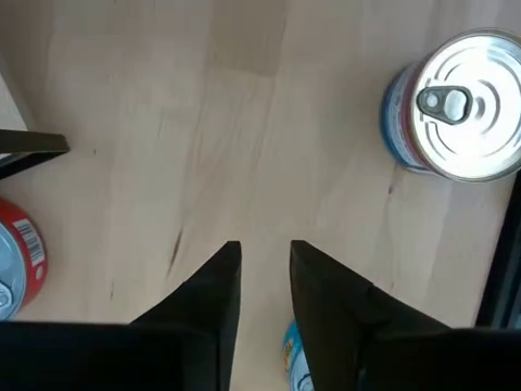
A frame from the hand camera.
The silvery lid at column 483, row 102 sits on which side of the fingers, left or right?
Right.
Along the approach direction, how far must the gripper still advance to reach the silvery lid at column 483, row 102?
~10 cm.
Up or down relative to the camera picture to get the arm pointing at the silvery lid at column 483, row 102?
Up.
